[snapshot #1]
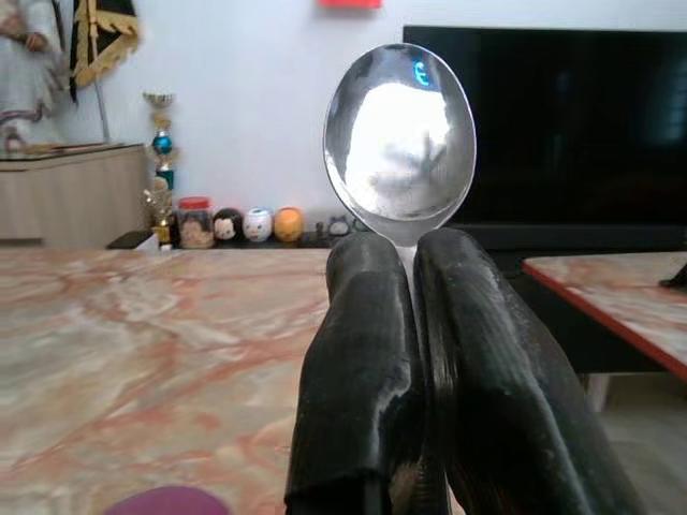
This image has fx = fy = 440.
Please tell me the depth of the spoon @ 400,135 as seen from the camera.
The camera is 0.113 m from the spoon @ 400,135.

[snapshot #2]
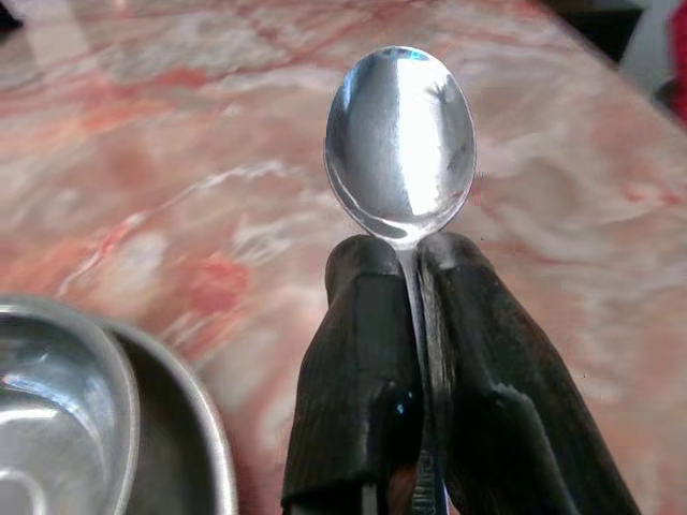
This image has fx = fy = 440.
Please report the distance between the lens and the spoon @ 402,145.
It's roughly 0.116 m from the lens.

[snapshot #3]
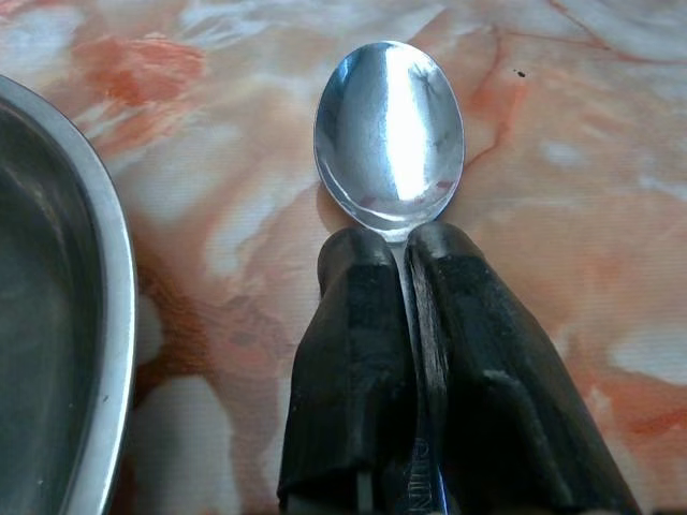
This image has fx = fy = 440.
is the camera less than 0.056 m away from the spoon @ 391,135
no

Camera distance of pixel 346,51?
Pixel 346,51 sits about 0.166 m away.

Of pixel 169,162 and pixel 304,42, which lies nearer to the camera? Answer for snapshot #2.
Pixel 169,162 is nearer.

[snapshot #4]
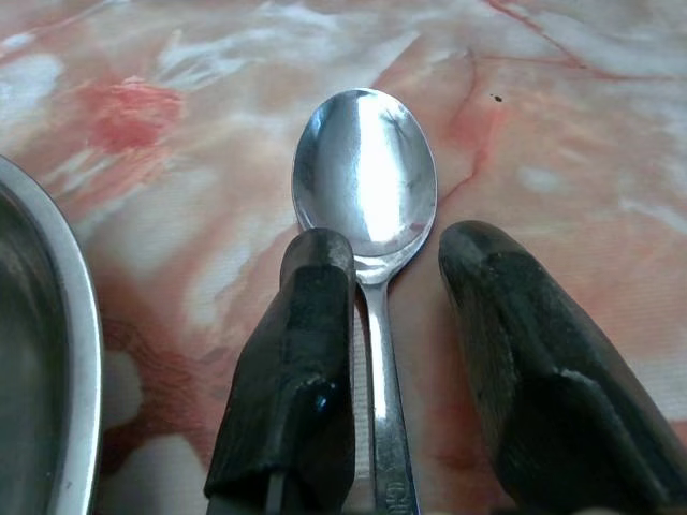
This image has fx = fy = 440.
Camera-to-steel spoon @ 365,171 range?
Looks like 0.132 m.

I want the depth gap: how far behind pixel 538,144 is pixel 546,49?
About 0.036 m.

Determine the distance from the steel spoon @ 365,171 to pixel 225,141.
approx 0.054 m

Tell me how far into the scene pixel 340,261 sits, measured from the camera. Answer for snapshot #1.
Looks like 0.085 m.

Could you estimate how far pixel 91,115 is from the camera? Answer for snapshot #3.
Its depth is about 0.146 m.

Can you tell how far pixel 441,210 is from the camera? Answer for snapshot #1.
About 0.113 m.

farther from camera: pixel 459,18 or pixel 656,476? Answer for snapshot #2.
Pixel 459,18 sits farther back.

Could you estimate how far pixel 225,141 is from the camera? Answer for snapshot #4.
Estimated at 0.151 m.

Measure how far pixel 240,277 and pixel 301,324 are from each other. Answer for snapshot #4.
~0.054 m

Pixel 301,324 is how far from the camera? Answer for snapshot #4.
It's roughly 0.068 m from the lens.

